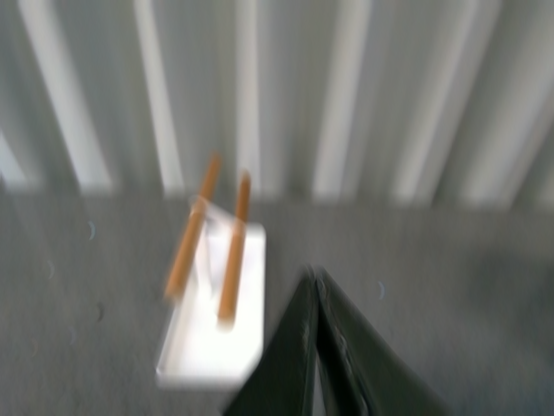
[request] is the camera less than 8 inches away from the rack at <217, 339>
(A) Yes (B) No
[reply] B
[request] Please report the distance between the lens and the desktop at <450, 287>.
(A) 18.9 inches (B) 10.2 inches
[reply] A
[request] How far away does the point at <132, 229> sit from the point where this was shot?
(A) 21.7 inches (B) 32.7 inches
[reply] A
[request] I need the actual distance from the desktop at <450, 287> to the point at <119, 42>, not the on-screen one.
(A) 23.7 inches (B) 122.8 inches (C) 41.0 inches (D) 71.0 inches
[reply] A
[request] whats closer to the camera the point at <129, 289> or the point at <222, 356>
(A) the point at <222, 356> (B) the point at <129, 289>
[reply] A
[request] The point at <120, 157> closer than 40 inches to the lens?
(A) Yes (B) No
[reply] A
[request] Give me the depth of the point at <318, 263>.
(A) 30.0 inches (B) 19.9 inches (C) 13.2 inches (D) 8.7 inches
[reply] B
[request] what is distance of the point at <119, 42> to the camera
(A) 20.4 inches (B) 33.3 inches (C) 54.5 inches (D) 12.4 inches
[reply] A
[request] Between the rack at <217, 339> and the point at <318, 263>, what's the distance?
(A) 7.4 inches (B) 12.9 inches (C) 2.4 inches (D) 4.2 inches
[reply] A
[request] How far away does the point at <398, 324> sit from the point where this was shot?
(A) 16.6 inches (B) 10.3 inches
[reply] A
